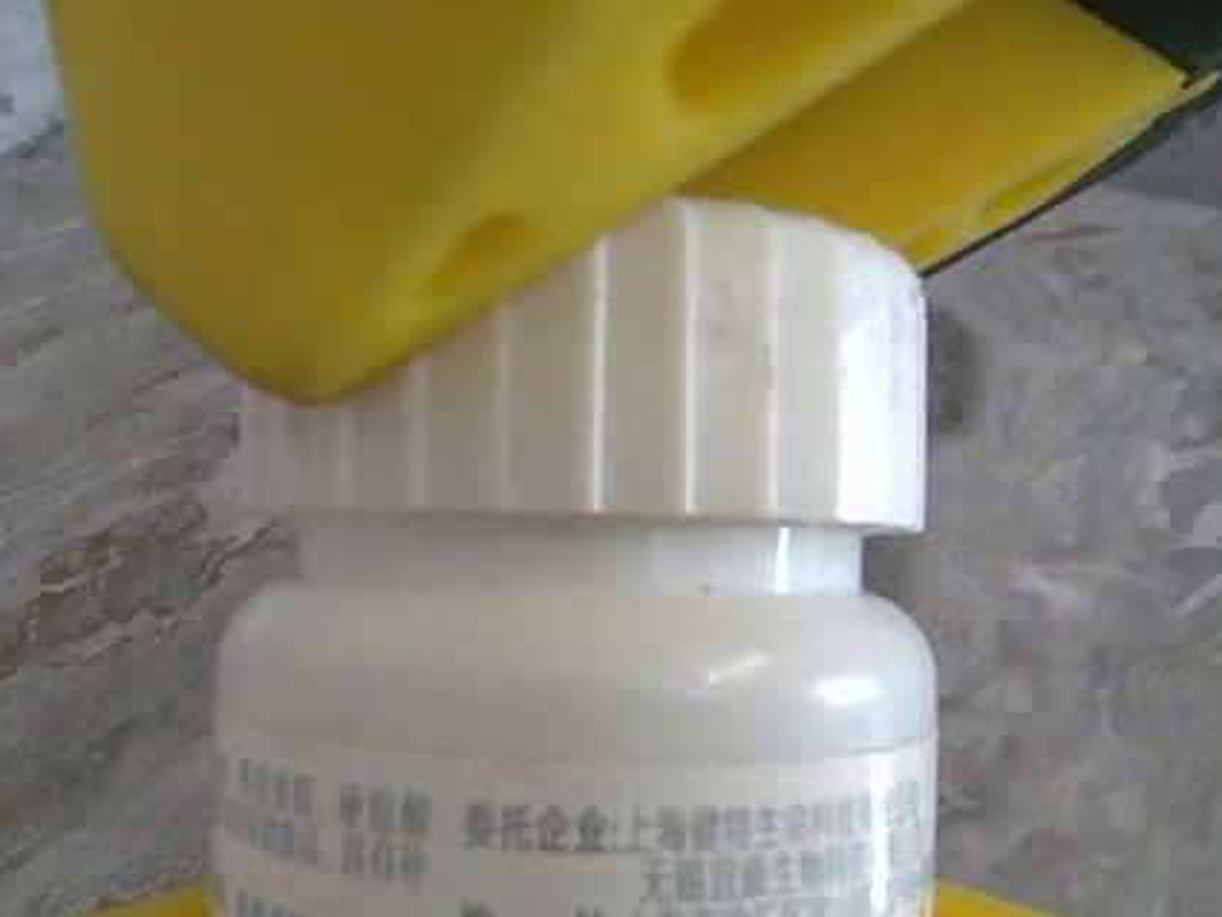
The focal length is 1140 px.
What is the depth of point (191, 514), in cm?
33.2
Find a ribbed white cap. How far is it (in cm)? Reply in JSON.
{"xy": [719, 361], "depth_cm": 5.3}
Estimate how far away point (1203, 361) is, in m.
0.40
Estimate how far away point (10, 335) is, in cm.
40.1
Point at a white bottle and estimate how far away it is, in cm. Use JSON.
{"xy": [577, 719], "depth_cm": 5.0}
